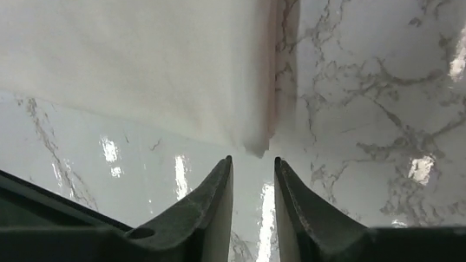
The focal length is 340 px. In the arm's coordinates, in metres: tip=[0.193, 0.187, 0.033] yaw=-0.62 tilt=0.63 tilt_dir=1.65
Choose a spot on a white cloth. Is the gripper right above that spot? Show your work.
White cloth: at (132, 15)
Going straight down, the gripper lands at: (267, 151)
Gap right in the image ≈ -0.063 m
Gap up in the image ≈ 0.061 m
Image right, in the arm's axes = (cos(yaw), sin(yaw)) = (cos(-0.62), sin(-0.62)) = (0.814, -0.581)
Image up, in the arm's axes = (-sin(yaw), cos(yaw)) = (0.581, 0.814)
Move = gap right × image right + gap up × image up = -0.063 × (0.814, -0.581) + 0.061 × (0.581, 0.814) = (-0.016, 0.086) m
Goal = tip + move = (0.193, 0.187) + (-0.016, 0.086) = (0.177, 0.273) m
Distance to move = √((-0.016)² + 0.086²) = 0.087 m
Lined up (within 0.02 m)? 0.087 ≥ 0.02, so no
